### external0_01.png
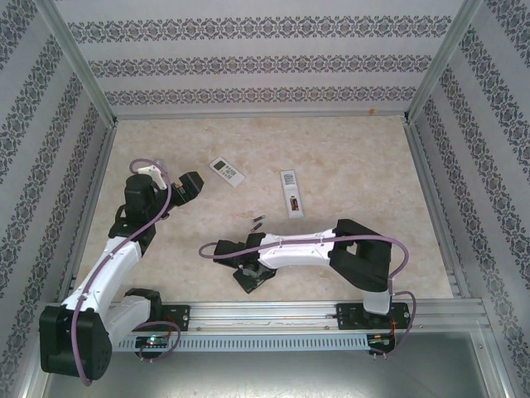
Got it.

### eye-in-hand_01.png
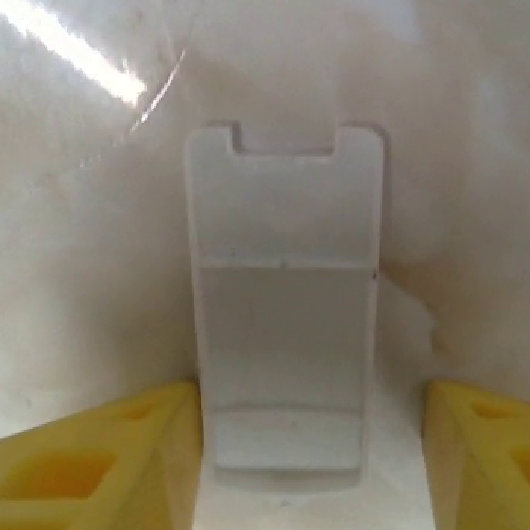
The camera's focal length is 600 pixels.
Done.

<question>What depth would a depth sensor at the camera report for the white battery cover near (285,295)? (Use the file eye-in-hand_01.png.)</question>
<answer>~0.085 meters</answer>
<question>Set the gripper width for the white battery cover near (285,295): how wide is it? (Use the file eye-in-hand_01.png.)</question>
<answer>~0.026 meters</answer>
